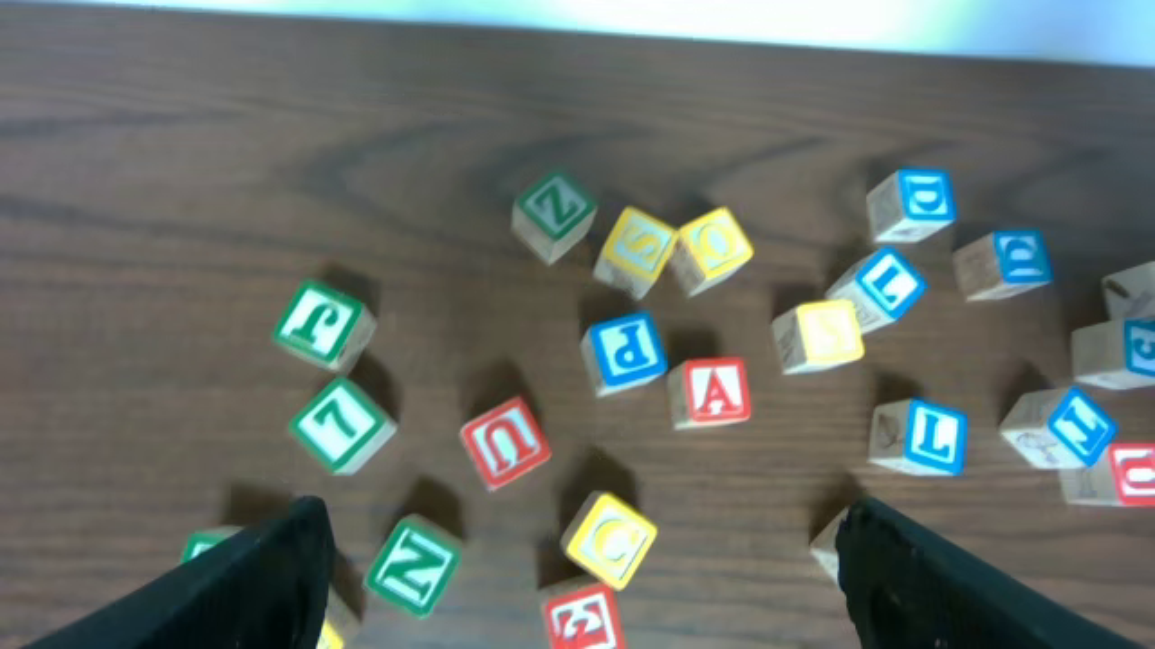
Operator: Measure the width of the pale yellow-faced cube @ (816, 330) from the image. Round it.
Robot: 4 cm
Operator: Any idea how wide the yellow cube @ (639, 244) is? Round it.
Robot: 3 cm
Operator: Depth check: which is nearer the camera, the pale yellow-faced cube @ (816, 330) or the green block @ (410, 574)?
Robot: the green block
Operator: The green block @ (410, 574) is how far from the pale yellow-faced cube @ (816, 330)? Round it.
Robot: 21 cm
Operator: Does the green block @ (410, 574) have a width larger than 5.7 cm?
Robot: no
